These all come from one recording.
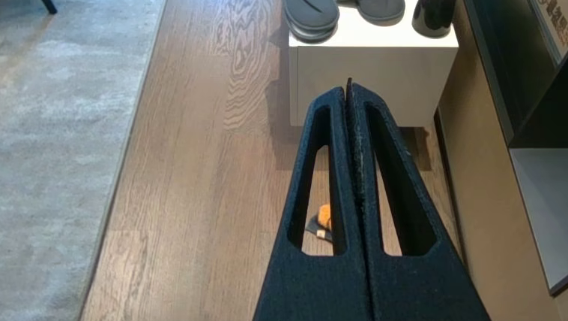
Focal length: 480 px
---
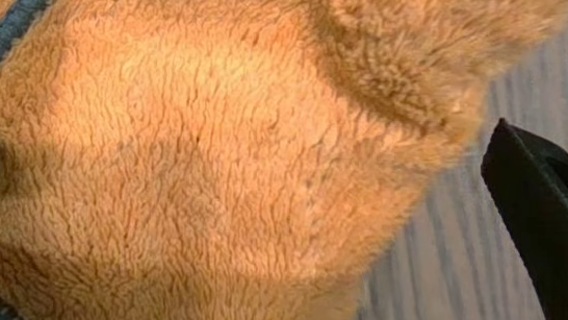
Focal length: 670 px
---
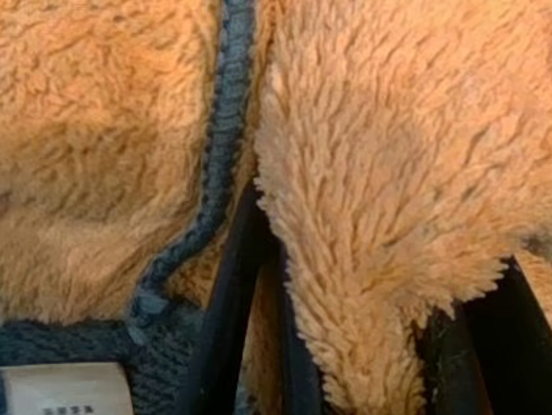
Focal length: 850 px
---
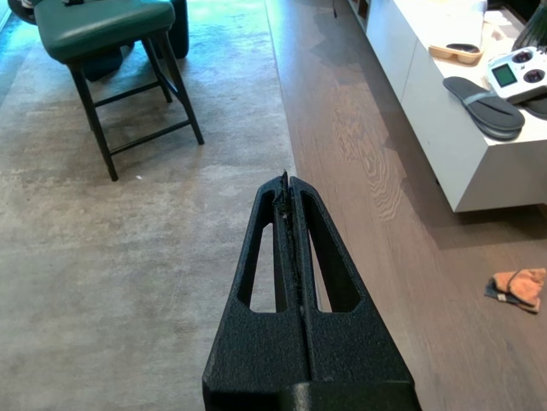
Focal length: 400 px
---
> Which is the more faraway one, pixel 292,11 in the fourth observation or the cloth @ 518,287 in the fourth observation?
pixel 292,11 in the fourth observation
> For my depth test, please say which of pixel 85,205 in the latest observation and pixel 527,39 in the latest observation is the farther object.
pixel 85,205 in the latest observation
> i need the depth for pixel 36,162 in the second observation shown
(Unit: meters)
roughly 0.12 m
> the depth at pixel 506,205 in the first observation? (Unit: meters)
roughly 0.96 m
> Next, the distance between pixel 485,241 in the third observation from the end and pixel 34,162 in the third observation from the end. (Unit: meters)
roughly 0.14 m
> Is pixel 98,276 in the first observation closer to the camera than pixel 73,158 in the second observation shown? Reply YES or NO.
NO
